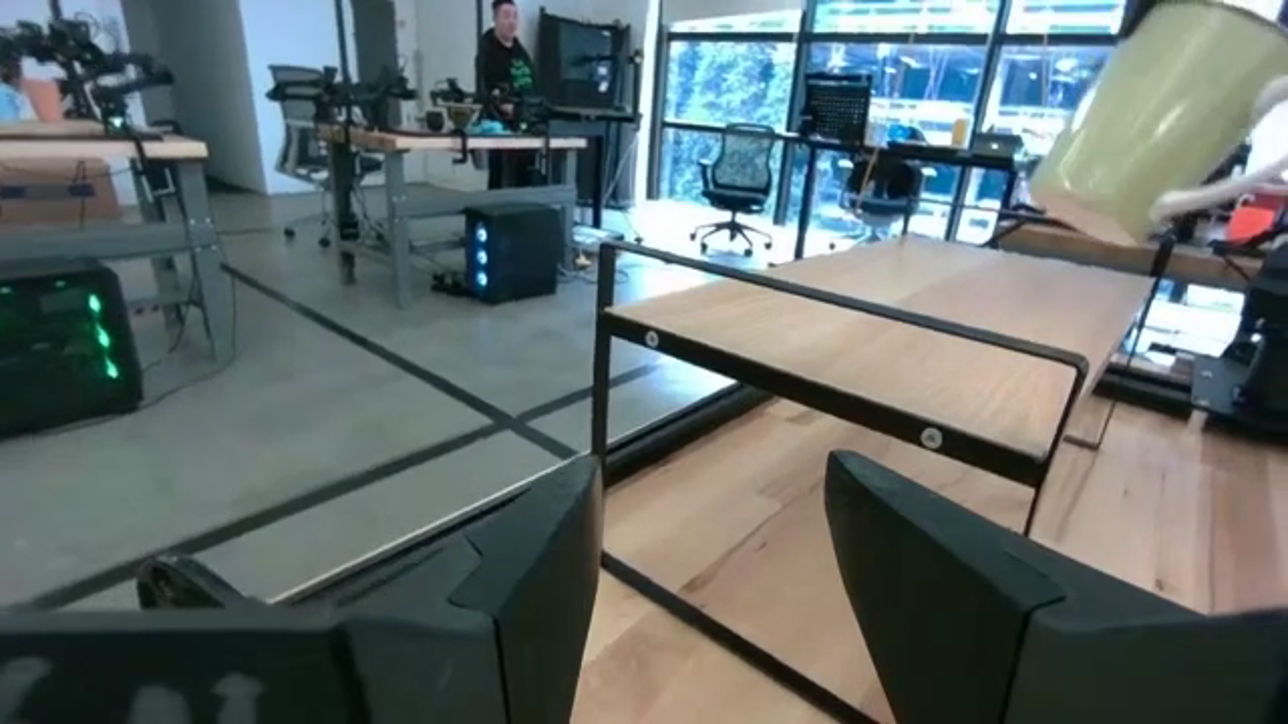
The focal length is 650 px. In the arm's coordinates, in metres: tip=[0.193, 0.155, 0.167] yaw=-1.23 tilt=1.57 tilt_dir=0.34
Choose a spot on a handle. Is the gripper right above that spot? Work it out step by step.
Handle: pixel (1178, 202)
Going straight down, the gripper lands: below the image
Gap right in the image ~ 0.306 m
Gap up in the image ~ 0.306 m
Image right, in the arm's axes = (cos(yaw), sin(yaw)) = (cos(-1.23), sin(-1.23)) = (0.334, -0.942)
Image up, in the arm's axes = (-sin(yaw), cos(yaw)) = (0.942, 0.334)
Move = gap right * image right + gap up * image up = 0.306 * (0.334, -0.942) + 0.306 * (0.942, 0.334) = (0.390, -0.186) m
Target = tip + move = (0.193, 0.155) + (0.390, -0.186) = (0.583, -0.031) m
Distance to move = sqrt(0.390**2 + (-0.186)**2) = 0.432 m
Lined up (within 0.02 m)? 0.432 >= 0.02, so no
